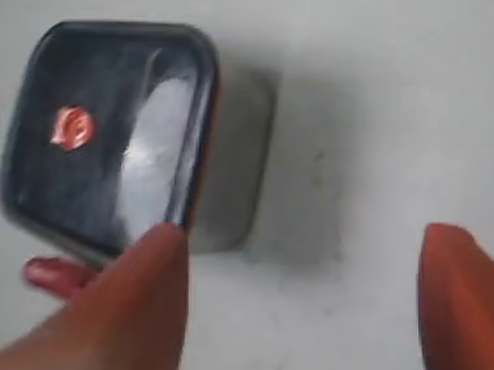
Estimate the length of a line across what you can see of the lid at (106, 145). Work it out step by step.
Real span ≈ 15.2 cm
Edges: (85, 257), (129, 24)
Span in the image = sqrt((129 - 85)^2 + (257 - 24)^2) = 237 px
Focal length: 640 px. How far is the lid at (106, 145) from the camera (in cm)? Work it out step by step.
Distance from the camera = focal length * real span / span in the image = 640 * 15.2 / 237 = 41.0 cm
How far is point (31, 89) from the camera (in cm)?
49.3
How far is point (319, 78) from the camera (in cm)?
41.0
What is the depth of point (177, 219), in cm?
35.0
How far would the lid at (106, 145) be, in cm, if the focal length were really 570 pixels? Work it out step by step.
Distance from the camera = focal length * real span / span in the image = 570 * 15.2 / 237 = 36.6 cm
